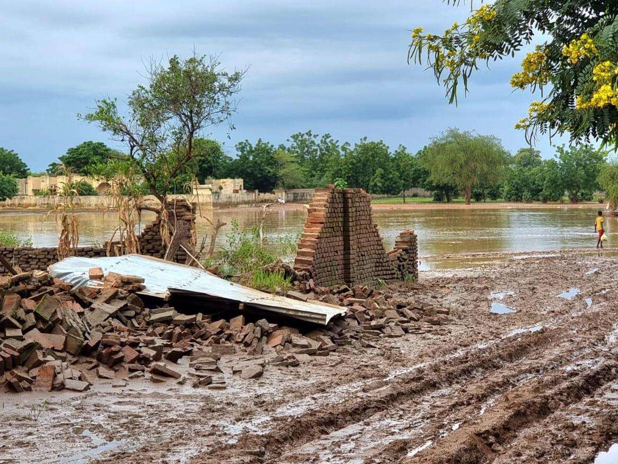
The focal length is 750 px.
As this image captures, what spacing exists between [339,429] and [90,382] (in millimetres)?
3280

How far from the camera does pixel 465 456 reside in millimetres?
5819

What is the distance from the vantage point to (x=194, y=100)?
19.1 meters

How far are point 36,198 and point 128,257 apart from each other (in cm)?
6212

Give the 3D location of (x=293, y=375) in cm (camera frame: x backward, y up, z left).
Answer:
(-916, -175, 19)

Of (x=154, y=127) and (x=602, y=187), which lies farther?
(x=602, y=187)

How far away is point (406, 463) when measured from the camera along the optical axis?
570cm

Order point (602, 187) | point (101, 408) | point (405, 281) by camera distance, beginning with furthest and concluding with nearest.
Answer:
point (602, 187), point (405, 281), point (101, 408)

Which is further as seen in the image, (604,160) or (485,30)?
(604,160)

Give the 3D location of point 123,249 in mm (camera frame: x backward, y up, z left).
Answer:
(-17593, -416, 4278)

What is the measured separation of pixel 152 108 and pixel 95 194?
52.2 metres

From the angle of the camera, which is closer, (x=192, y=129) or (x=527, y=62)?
(x=527, y=62)

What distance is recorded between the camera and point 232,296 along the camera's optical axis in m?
11.2

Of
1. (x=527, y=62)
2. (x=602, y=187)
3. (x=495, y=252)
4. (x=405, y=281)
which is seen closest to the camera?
(x=527, y=62)

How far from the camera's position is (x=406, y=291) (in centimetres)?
1639

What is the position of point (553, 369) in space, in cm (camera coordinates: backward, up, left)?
(-905, -166, -297)

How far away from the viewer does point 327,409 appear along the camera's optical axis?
7.31m

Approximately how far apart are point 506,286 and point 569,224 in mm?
32380

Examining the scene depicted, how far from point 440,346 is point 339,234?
500cm

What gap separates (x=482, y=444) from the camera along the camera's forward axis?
241 inches

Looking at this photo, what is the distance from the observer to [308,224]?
14.7m

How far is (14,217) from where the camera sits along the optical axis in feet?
198

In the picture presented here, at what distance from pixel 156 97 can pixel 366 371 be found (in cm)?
1211
